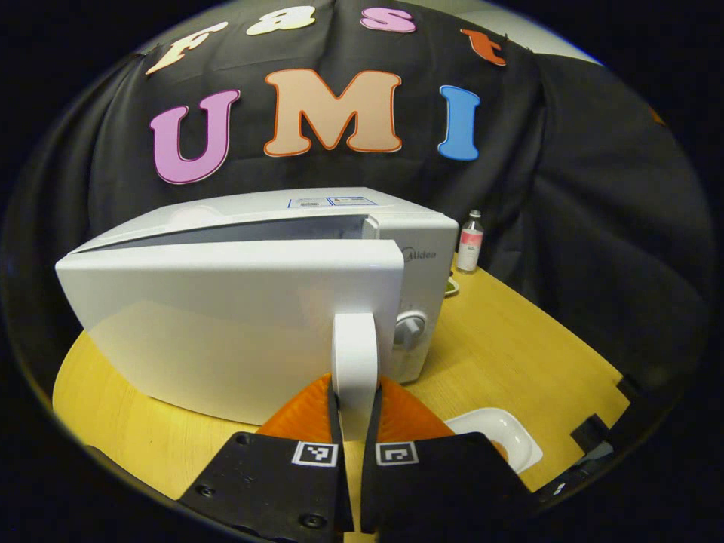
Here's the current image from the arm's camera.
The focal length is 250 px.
<question>Depth comparison between point (185, 123) and point (510, 214): which is farther?</question>
<answer>Point (510, 214).</answer>
<question>Where in the image do you see a wooden table, and how far from the camera (in mm)?</question>
<answer>(516, 354), 326 millimetres</answer>
<question>How do point (538, 268) and point (167, 385) compare, which is closer to the camera?</question>
<answer>That would be point (167, 385).</answer>
<question>Which is closer to the camera if you compare the white microwave at (415, 259) and point (473, 302)?</question>
<answer>The white microwave at (415, 259) is closer.</answer>
<question>Locate the small bottle and estimate the distance from the camera (mm).</question>
<answer>(470, 241), 557 millimetres</answer>
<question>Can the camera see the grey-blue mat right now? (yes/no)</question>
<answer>no</answer>
